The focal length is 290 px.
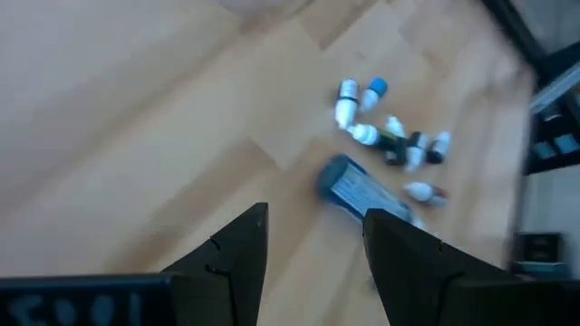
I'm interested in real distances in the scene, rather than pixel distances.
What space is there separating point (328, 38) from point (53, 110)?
0.819 ft

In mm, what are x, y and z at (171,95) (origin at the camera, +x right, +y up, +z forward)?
(-83, 49, 200)

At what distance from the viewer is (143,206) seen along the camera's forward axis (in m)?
0.172

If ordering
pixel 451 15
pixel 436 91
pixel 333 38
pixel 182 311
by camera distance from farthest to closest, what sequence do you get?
pixel 451 15 → pixel 436 91 → pixel 333 38 → pixel 182 311

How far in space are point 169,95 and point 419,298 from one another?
0.190m

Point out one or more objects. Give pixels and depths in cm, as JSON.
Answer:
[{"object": "bottles", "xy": [390, 144], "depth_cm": 28.9}]

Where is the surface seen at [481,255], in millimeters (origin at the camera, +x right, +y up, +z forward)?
(228, -108, 350)

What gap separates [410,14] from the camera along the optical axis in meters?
0.428

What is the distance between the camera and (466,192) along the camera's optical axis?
14.64 inches

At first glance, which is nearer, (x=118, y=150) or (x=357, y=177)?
(x=118, y=150)

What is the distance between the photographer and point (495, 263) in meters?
0.361

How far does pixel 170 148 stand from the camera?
0.190 metres

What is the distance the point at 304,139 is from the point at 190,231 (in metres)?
0.120

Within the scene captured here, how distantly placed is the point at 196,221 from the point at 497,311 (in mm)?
167

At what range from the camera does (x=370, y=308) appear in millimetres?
239

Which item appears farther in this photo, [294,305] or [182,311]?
[294,305]

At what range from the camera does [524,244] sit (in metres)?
0.399

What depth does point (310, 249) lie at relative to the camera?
224mm
